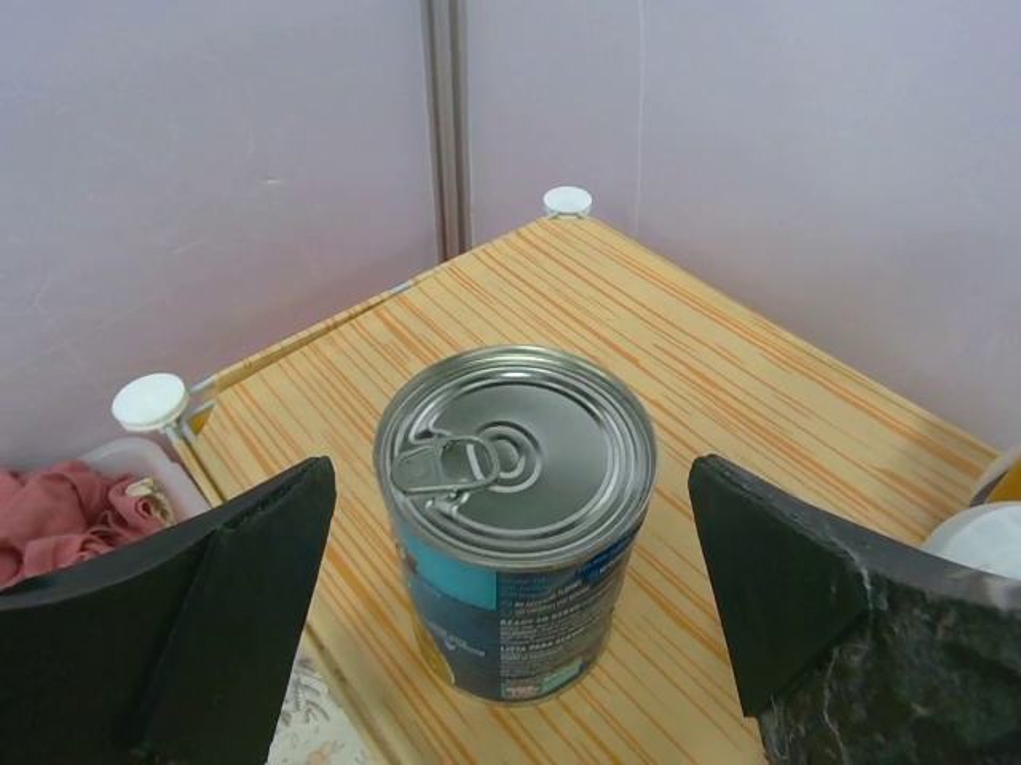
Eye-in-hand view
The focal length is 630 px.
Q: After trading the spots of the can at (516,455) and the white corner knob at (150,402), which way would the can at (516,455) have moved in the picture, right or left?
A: Left.
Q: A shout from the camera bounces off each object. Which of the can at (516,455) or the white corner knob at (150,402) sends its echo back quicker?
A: The can.
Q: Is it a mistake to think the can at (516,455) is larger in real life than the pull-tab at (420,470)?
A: No.
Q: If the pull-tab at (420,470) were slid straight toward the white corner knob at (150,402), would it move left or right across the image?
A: Left.
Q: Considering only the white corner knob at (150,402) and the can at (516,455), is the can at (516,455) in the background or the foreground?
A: The foreground.
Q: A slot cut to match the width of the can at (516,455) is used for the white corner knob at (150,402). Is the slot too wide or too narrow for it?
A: Too wide.
